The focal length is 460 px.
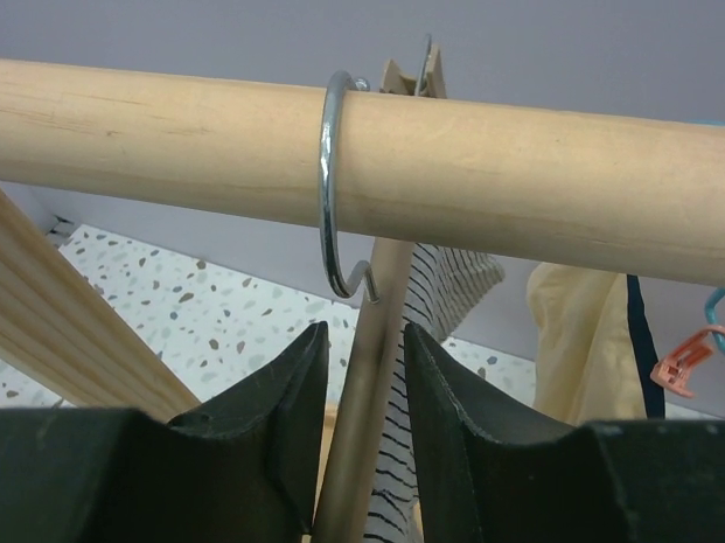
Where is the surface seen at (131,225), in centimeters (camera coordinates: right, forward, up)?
(-40.9, 81.6, 8.0)

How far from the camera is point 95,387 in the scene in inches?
9.59

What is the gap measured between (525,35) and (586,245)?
301 millimetres

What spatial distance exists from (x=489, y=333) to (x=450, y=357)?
565mm

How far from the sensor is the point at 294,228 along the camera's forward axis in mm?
628

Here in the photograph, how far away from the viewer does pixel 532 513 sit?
41mm

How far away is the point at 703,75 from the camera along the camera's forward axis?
0.966 ft

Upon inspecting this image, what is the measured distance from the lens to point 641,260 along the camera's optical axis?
7.9 centimetres

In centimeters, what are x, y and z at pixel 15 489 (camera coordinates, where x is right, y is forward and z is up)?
(-2.4, 3.1, -1.5)

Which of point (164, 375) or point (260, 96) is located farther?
point (164, 375)

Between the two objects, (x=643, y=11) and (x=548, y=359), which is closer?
(x=643, y=11)

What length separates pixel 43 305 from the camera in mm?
202

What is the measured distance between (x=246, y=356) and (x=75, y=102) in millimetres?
632

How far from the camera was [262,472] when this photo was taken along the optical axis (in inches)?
2.45

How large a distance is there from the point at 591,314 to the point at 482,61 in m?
0.225

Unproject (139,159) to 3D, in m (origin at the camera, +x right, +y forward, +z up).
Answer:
(-0.044, 0.091, 0.022)

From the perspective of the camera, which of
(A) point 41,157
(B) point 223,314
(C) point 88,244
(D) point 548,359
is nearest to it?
(A) point 41,157

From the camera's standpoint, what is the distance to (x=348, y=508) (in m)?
0.111

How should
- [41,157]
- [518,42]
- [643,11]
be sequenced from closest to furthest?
[41,157]
[643,11]
[518,42]

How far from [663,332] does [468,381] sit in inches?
20.52

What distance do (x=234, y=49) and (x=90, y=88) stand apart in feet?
1.273

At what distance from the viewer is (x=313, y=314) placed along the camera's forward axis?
727 millimetres

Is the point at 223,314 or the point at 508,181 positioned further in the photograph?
the point at 223,314
